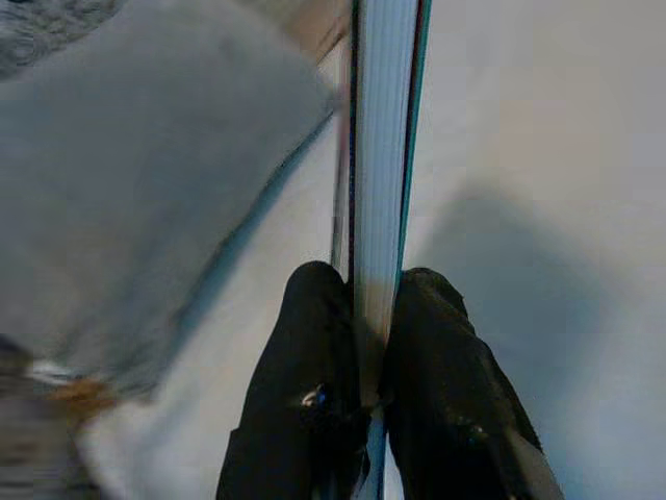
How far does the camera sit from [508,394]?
0.062m

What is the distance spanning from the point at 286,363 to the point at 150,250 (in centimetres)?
32.1

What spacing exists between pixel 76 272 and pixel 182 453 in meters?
0.159

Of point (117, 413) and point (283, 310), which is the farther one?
point (117, 413)

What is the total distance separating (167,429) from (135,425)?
42 millimetres

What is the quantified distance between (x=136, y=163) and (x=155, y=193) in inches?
1.10

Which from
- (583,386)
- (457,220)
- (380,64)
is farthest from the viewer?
(457,220)

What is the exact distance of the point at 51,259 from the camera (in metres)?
0.313

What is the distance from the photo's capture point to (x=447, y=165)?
35.2cm

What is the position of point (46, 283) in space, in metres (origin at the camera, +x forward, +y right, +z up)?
(0.311, -0.212, -0.026)

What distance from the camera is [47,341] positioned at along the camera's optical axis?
1.040 feet

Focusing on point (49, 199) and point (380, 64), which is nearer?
point (380, 64)

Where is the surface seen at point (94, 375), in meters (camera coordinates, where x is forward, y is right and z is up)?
(0.348, -0.197, -0.105)

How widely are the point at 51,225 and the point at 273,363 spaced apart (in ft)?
1.061

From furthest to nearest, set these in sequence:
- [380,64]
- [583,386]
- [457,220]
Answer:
[457,220], [583,386], [380,64]

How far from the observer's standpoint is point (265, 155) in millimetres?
429

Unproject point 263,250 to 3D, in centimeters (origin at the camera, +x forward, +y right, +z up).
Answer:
(40.3, -6.6, -0.2)

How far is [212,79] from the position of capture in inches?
15.28

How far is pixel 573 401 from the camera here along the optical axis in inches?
8.28

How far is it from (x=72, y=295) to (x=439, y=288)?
12.63 inches

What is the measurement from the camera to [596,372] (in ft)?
0.699

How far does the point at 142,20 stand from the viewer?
0.391 meters

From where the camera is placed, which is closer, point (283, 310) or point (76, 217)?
point (283, 310)
